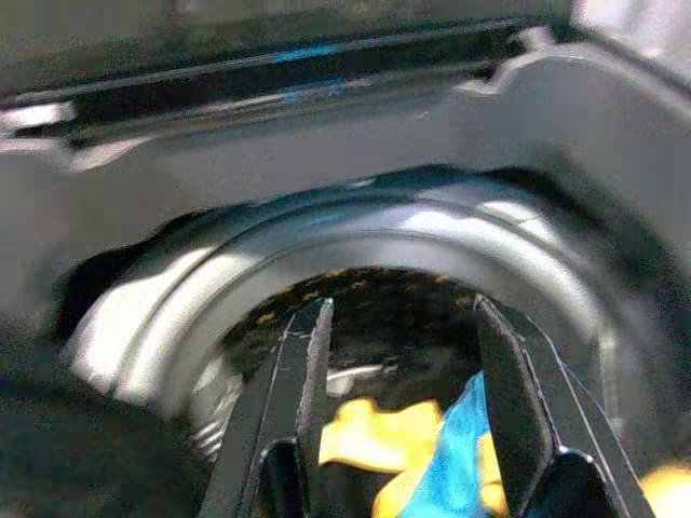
Question: distance from camera to the point at 503,30, in centimeters?
Answer: ~30.7 cm.

Question: Give the 3D distance separating the steel drum at 356,231 and the point at 472,71. [centimeters]
Answer: ~17.4 cm.

Question: From where this photo was taken, how far away is the point at 344,237, in centimeters?
Answer: ~42.6 cm.

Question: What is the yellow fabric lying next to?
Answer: It is lying next to a piece of blue fabric.

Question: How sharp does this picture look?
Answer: Blurry and grainy

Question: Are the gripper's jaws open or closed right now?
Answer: The gripper is open, with a clear gap between its two jaws.

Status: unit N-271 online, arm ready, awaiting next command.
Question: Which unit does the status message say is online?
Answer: N-271

Question: From this vantage point, how far off is the steel drum at 356,231, in centimeters?
Answer: ~42.2 cm.

